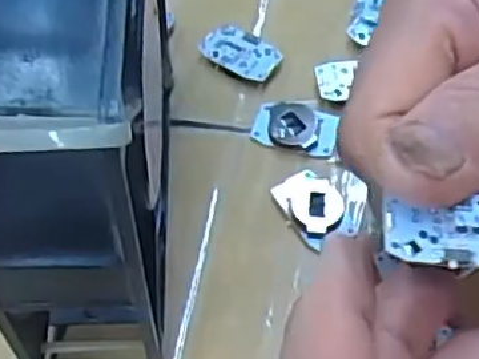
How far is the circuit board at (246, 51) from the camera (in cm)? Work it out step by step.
Endpoints: (204, 37), (275, 73)
Actual size ≈ 3.0 cm
Size in the image = √((275 - 204)² + (73 - 37)²) = 80 px
Focal length ≈ 790 px
Distance from the camera = focal length · actual size / size in the image = 790 · 3.0 / 80 = 29.6 cm
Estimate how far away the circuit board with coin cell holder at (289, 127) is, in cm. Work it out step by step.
Endpoints: (254, 119), (336, 138)
Actual size ≈ 3.0 cm
Size in the image = √((336 - 254)² + (138 - 119)²) = 84 px
Distance from the camera = focal length · actual size / size in the image = 790 · 3.0 / 84 = 28.2 cm
